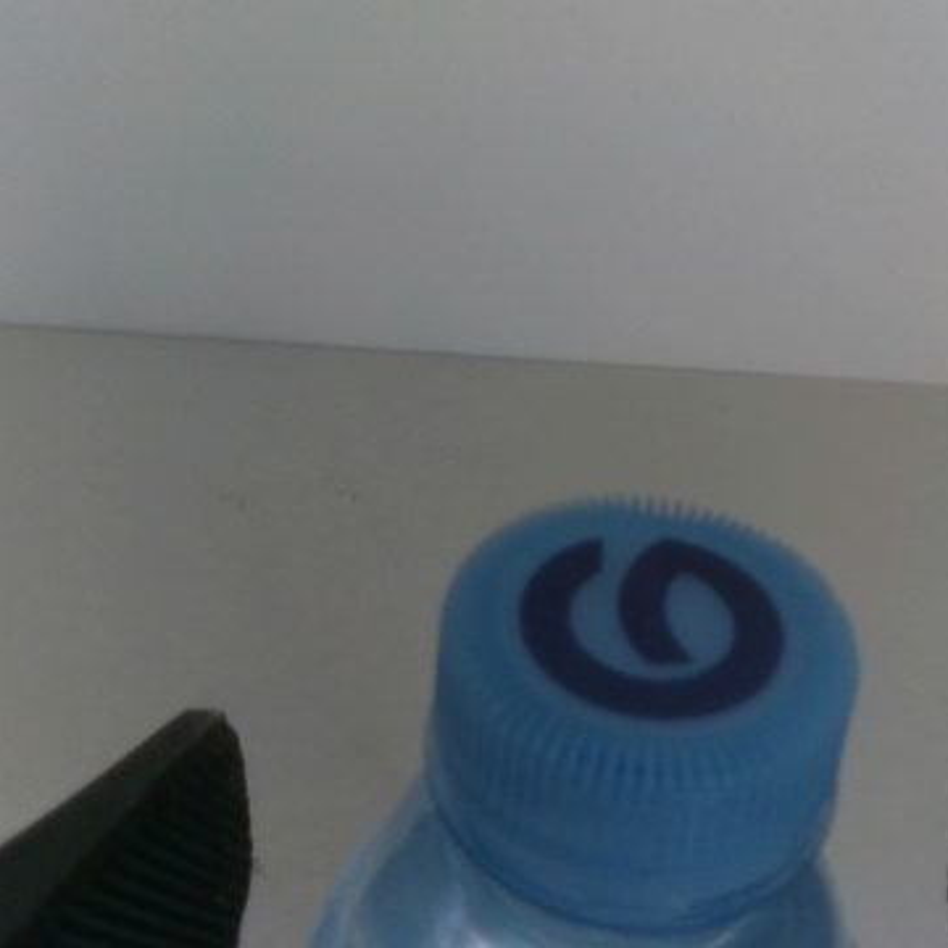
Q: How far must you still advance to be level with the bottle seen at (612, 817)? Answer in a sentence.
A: The forward offset of the bottle seen at (612, 817) from the gripper's fingertips along the gripper's pointing direction is 11.6 cm.
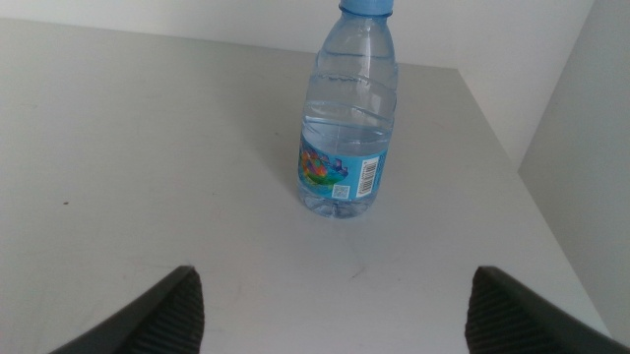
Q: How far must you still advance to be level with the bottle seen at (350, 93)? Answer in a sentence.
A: The forward offset of the bottle seen at (350, 93) from the gripper's fingertips along the gripper's pointing direction is 18.4 cm.
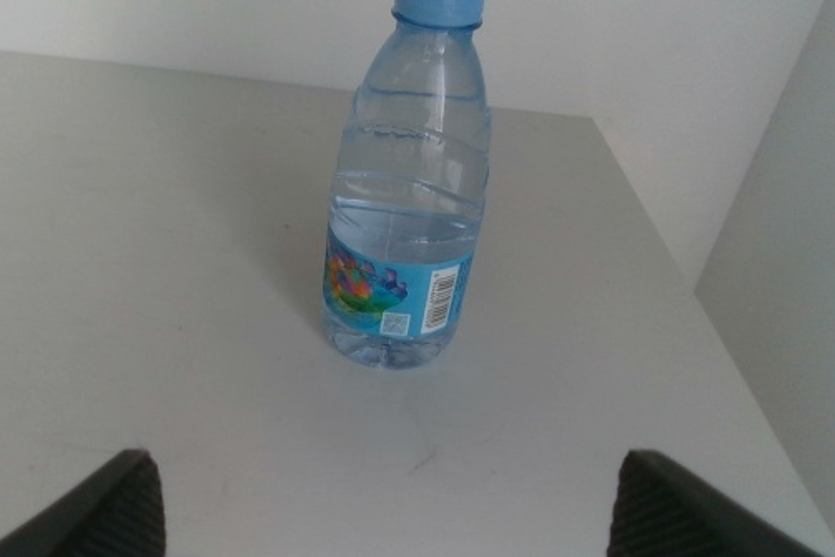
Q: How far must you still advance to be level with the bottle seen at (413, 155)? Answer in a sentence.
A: The forward offset of the bottle seen at (413, 155) from the gripper's fingertips along the gripper's pointing direction is 18.4 cm.
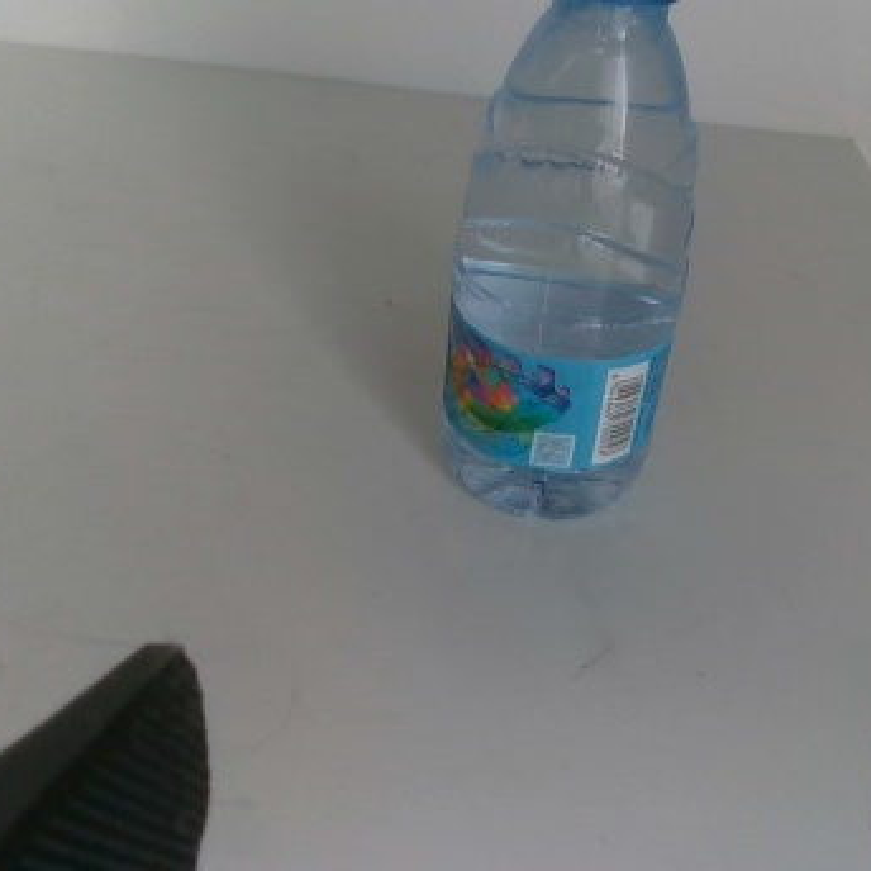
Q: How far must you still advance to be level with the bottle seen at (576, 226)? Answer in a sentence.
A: The forward offset of the bottle seen at (576, 226) from the gripper's fingertips along the gripper's pointing direction is 18.7 cm.
